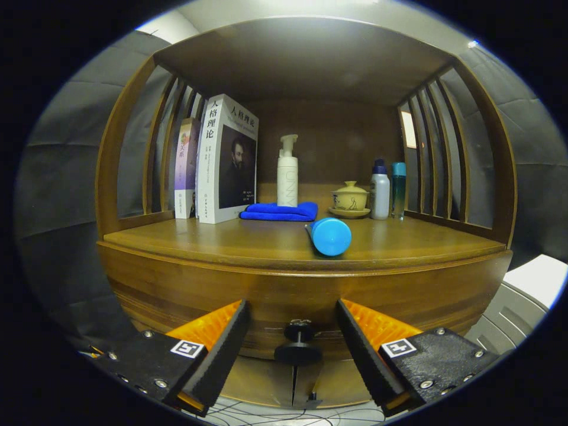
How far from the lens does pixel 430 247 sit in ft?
0.52

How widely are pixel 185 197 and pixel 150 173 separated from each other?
9.2 cm

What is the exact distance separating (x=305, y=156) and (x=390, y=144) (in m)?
0.25

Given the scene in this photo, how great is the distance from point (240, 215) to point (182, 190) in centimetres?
13.1

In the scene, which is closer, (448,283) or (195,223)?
(448,283)

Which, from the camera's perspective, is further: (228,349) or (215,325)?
(215,325)

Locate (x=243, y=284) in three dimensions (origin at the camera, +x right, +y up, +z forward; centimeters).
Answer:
(-3.2, -6.4, 13.9)

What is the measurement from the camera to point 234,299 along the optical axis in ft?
0.46

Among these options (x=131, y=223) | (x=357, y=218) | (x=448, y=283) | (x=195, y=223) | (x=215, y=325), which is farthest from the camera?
(x=357, y=218)

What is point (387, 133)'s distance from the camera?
451mm

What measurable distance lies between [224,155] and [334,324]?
327mm

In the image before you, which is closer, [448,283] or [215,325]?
[215,325]

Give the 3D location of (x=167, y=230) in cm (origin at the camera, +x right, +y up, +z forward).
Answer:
(-16.5, -2.6, 23.9)

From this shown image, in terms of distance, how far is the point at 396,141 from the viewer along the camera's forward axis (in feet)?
1.48

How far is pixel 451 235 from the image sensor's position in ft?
0.65

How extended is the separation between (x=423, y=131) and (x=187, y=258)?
50.3 centimetres

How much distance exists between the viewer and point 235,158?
13.87 inches

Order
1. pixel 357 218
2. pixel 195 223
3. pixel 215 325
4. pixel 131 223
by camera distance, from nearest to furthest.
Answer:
pixel 215 325 < pixel 131 223 < pixel 195 223 < pixel 357 218

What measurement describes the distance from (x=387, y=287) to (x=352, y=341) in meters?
0.06

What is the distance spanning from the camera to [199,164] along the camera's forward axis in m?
0.30

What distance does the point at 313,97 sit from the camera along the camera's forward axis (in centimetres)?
45.0

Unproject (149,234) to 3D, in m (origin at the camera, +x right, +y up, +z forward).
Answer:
(-0.177, -0.030, 0.209)

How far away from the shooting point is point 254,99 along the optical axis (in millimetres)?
470
